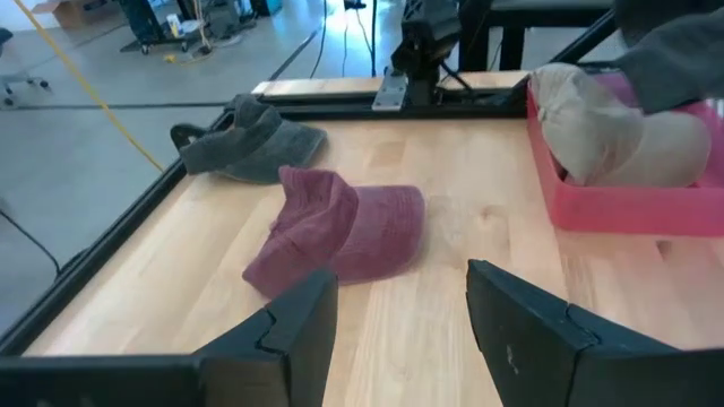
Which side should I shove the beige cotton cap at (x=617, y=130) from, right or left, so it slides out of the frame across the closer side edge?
left
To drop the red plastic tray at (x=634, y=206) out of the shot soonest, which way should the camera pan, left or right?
left
